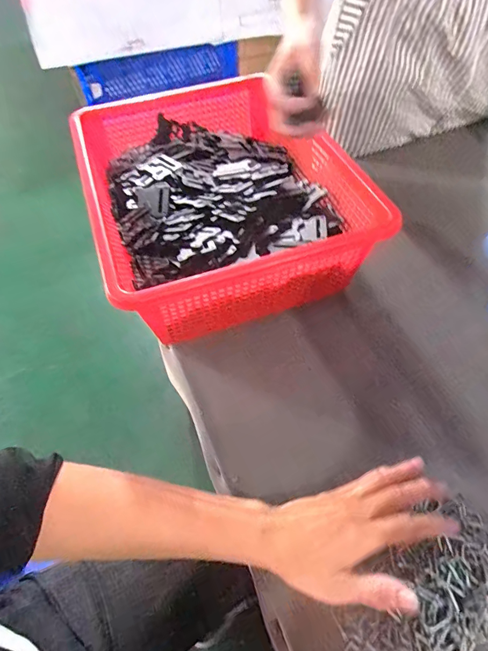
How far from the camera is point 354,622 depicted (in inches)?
12.49

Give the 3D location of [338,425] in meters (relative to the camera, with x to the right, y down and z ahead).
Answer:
(0.105, 0.111, 0.441)

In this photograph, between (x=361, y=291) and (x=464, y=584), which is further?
(x=361, y=291)

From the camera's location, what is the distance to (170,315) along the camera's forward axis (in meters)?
0.413

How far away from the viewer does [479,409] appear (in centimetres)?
42.2

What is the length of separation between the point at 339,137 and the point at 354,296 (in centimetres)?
36.2

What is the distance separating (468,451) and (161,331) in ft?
1.120

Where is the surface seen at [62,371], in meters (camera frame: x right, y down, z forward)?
(-0.578, 0.146, 1.267)

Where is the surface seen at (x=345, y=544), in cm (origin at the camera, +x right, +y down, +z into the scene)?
(7.8, 16.8, 30.7)

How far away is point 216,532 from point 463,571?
204 mm

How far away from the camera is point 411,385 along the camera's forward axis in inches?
17.41

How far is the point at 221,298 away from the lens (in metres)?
0.423

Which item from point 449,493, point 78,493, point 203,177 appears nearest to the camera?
point 78,493

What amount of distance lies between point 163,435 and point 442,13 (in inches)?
43.68

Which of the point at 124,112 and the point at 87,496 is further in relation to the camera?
the point at 124,112

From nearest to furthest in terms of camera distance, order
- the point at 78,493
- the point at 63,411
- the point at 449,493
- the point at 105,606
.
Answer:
the point at 78,493
the point at 449,493
the point at 105,606
the point at 63,411

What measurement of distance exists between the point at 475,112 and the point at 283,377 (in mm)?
628

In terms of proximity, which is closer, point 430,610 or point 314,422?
point 430,610

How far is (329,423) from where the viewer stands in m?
0.445

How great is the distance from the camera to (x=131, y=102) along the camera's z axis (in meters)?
0.596

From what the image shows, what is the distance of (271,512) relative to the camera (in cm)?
33.5

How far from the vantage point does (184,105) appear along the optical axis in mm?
612

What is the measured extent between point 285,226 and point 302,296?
0.296 ft
